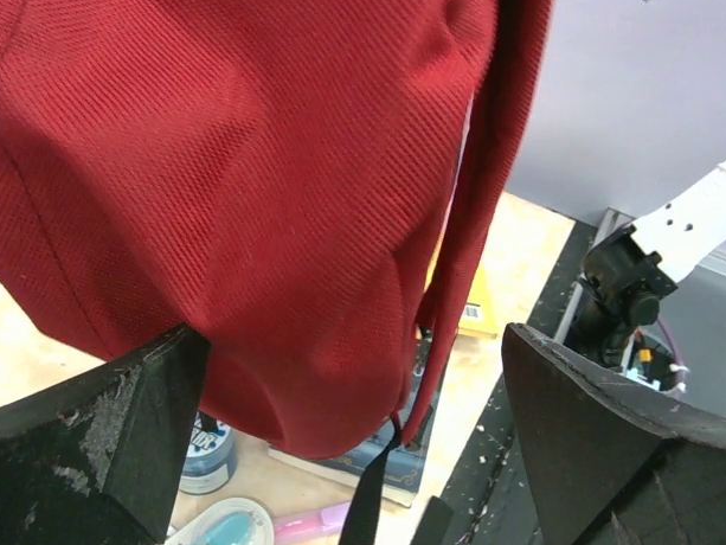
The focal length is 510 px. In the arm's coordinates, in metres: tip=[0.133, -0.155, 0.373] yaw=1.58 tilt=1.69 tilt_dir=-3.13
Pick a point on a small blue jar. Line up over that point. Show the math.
Small blue jar: at (207, 454)
Going straight down, the gripper lands at: (350, 336)
Gap right in the image ≈ -0.095 m
Gap up in the image ≈ 0.109 m (as if seen from straight overhead; perspective puts the point's pixel below the landing spot)
Image right, in the arm's axes = (cos(yaw), sin(yaw)) = (cos(1.58), sin(1.58)) = (-0.009, 1.000)
Image up, in the arm's axes = (-sin(yaw), cos(yaw)) = (-1.000, -0.009)
Move = gap right × image right + gap up × image up = -0.095 × (-0.009, 1.000) + 0.109 × (-1.000, -0.009) = (-0.108, -0.096) m
Goal = tip + move = (0.133, -0.155) + (-0.108, -0.096) = (0.025, -0.251) m
Distance to move = √((-0.108)² + (-0.096)²) = 0.144 m
Lined up before the move (within 0.02 m)? 0.144 ≥ 0.02, so no
